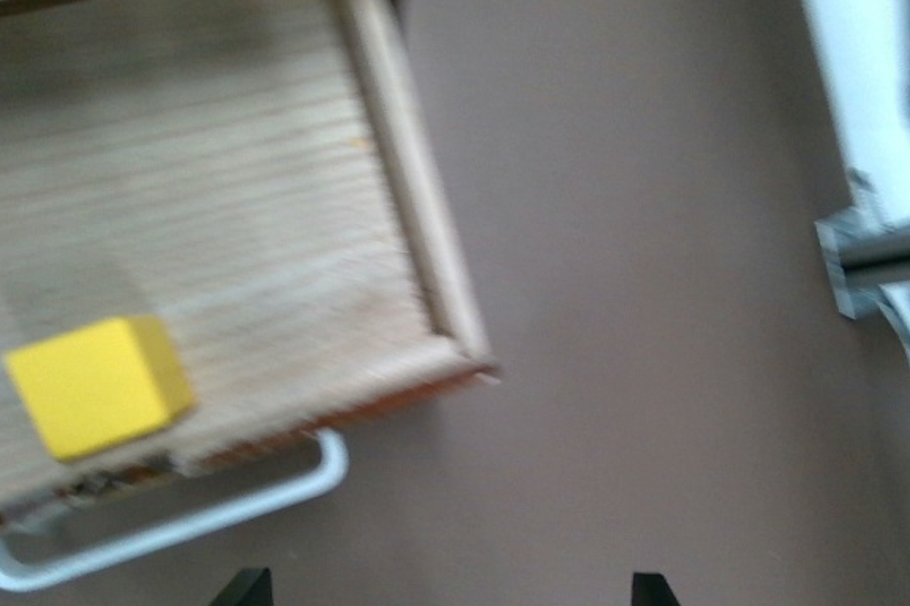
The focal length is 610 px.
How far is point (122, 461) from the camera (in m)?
0.27
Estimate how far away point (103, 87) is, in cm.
29.1
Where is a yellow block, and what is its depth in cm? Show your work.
Location: (100, 385)
Edges: (82, 328), (120, 442)
Size in pixels = √((120 − 82)² + (442 − 328)²) = 120 px
Physical size ≈ 5.1 cm
Distance from the camera = focal length × physical size / size in pixels = 610 × 5.1 / 120 = 25.9 cm
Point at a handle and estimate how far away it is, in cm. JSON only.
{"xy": [244, 505], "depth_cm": 29.3}
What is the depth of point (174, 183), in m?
0.30
